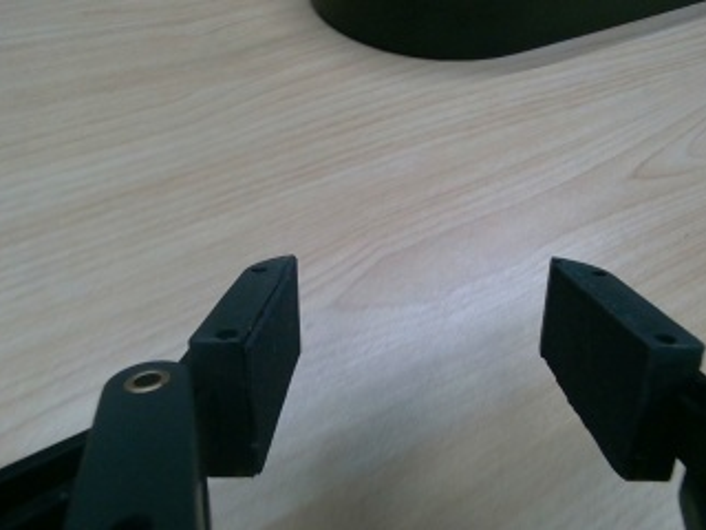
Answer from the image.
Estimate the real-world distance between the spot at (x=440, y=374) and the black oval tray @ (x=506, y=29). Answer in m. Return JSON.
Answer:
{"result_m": 0.173}
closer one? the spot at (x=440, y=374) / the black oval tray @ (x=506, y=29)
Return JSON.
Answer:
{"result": "spot at (x=440, y=374)"}
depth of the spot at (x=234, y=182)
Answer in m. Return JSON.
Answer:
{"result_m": 0.183}
